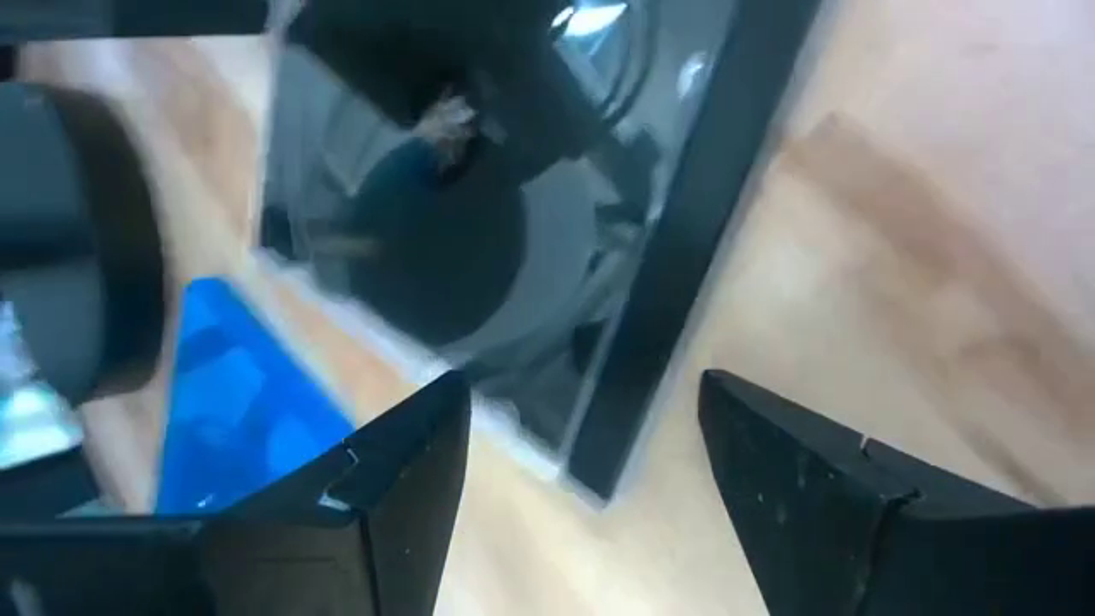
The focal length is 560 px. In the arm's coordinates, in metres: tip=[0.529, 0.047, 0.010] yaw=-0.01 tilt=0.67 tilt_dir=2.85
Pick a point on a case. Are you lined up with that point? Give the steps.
Case: pixel (597, 471)
Spot straight below the gripper: (641, 382)
Offset right in the image ≈ -0.010 m
Offset up in the image ≈ -0.025 m
Image right, in the arm's axes = (cos(yaw), sin(yaw)) = (cos(-0.01), sin(-0.01)) = (1.000, -0.010)
Image up, in the arm's axes = (-sin(yaw), cos(yaw)) = (0.010, 1.000)
Move = offset right × image right + offset up × image up = -0.010 × (1.000, -0.010) + (-0.025) × (0.010, 1.000) = (-0.010, -0.025) m
Target = tip + move = (0.529, 0.047) + (-0.010, -0.025) = (0.519, 0.022) m
Length of the move = √((-0.010)² + (-0.025)²) = 0.027 m
Lined up (within 0.02 m)? 0.027 ≥ 0.02, so no
